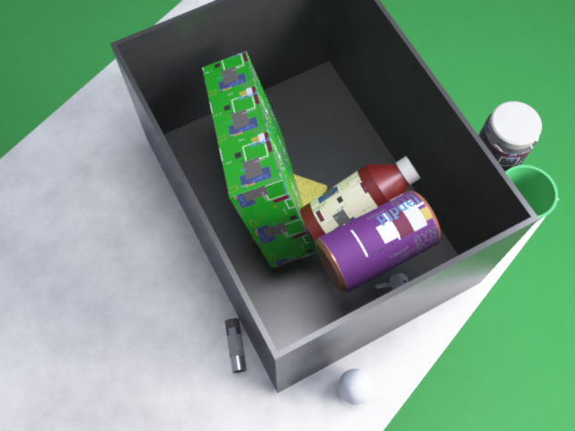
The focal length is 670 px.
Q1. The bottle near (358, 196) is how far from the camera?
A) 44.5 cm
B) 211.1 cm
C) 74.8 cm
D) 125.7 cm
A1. C) 74.8 cm

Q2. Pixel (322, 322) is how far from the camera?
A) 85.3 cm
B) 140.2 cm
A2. A) 85.3 cm

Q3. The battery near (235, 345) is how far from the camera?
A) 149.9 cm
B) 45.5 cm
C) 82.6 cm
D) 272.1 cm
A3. C) 82.6 cm

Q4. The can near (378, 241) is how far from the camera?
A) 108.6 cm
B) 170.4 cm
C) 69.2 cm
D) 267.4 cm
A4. C) 69.2 cm

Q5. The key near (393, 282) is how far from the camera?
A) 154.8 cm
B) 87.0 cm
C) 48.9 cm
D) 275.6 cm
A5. B) 87.0 cm

